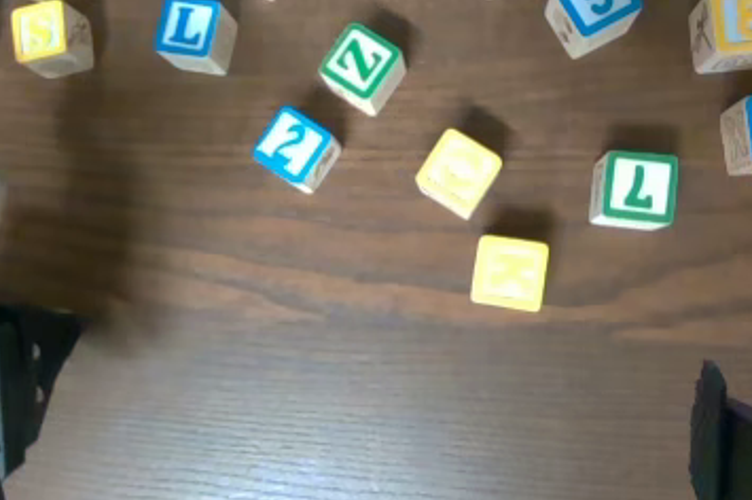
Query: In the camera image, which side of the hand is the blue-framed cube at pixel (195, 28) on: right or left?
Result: left
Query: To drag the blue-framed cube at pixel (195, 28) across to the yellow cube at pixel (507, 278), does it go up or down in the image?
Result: down
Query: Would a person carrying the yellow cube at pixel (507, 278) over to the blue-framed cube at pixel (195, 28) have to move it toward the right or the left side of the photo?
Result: left
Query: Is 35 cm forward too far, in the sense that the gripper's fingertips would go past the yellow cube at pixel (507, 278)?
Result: Yes
